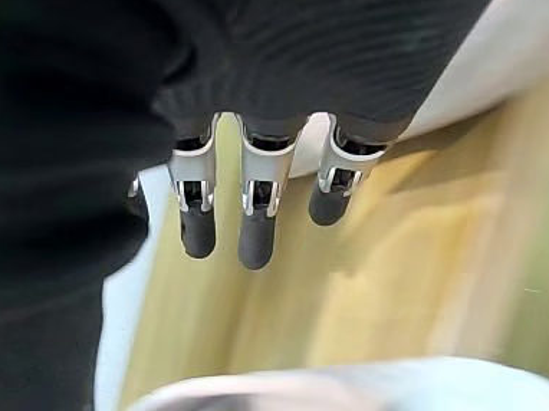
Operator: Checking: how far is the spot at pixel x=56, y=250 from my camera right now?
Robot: Around 4.9 cm.
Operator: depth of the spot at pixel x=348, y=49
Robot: It's about 6.6 cm away.
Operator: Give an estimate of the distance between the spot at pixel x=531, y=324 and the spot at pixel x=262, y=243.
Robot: Roughly 9.9 cm in a straight line.
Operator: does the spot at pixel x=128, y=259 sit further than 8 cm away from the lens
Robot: no
